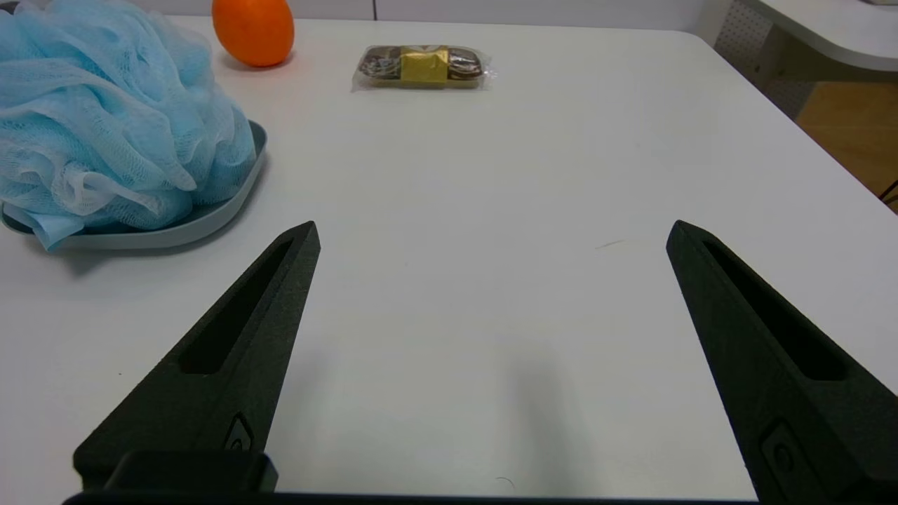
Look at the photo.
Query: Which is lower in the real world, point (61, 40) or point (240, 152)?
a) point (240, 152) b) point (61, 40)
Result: a)
